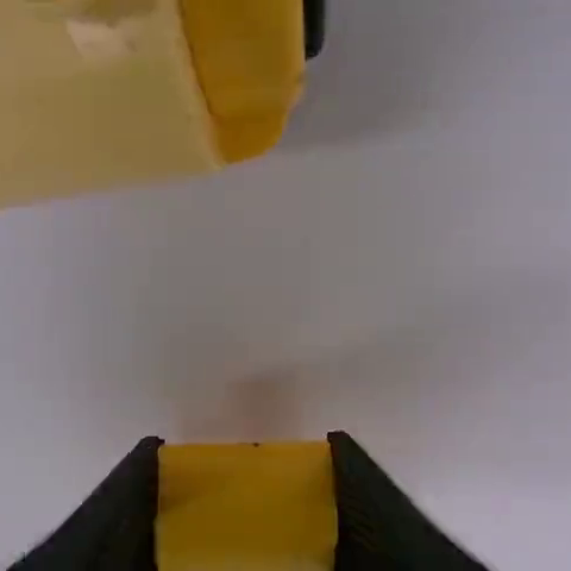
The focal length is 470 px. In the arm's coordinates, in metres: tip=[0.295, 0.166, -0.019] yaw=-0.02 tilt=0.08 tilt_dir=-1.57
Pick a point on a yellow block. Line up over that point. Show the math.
Yellow block: pixel (246, 524)
Spot straight below the gripper: (248, 461)
Offset right in the picture ≈ 0.000 m
Offset up in the picture ≈ 0.006 m (measured in the arm's xy plane; from this camera angle, the point appears below the landing spot)
Picture right, in the arm's axes = (cos(yaw), sin(yaw)) = (cos(-0.02), sin(-0.02)) = (1.000, -0.020)
Picture up, in the arm's axes = (-sin(yaw), cos(yaw)) = (0.020, 1.000)
Move = offset right · picture right + offset up · picture up = 0.000 · (1.000, -0.020) + 0.006 · (0.020, 1.000) = (0.000, 0.006) m
Goal = tip + move = (0.295, 0.166) + (0.000, 0.006) = (0.295, 0.172) m
Distance to move = √(0.000² + 0.006²) = 0.006 m
Lined up before the move (within 0.02 m)? 0.006 < 0.02, so yes
